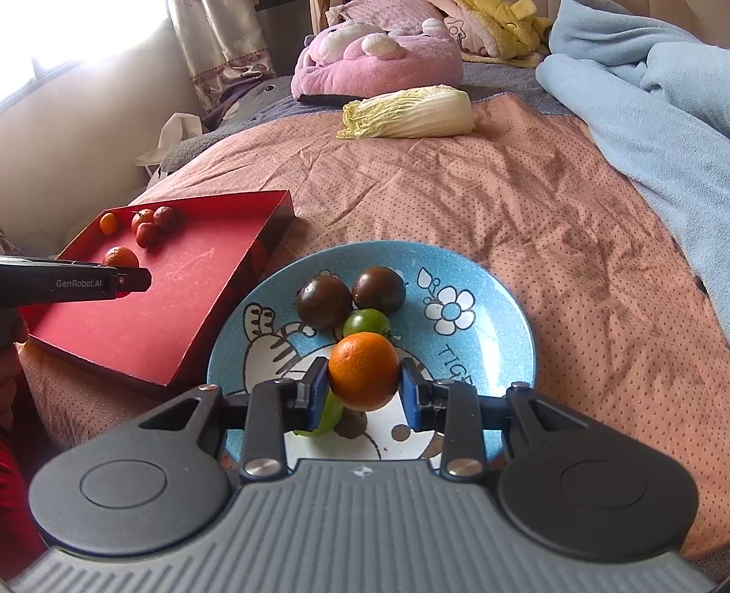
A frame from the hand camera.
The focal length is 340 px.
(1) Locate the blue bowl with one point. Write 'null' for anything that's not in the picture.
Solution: (x=502, y=292)
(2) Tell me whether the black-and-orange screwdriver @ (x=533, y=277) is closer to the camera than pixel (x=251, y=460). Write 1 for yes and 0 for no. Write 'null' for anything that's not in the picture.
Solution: null
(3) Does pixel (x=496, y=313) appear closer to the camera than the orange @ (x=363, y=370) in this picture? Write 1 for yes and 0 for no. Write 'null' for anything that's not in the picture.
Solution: 0
